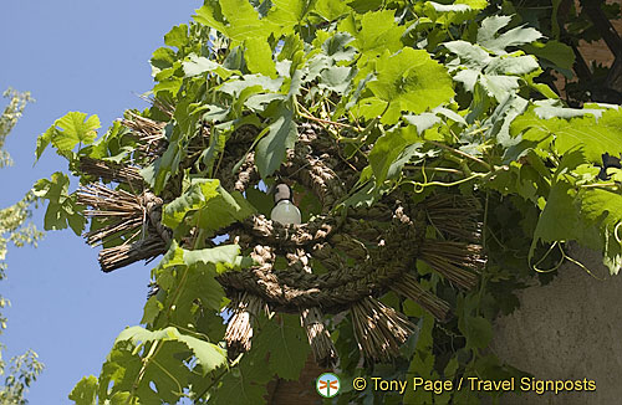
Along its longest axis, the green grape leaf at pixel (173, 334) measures 0.17 m.
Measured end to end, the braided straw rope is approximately 0.72 m.
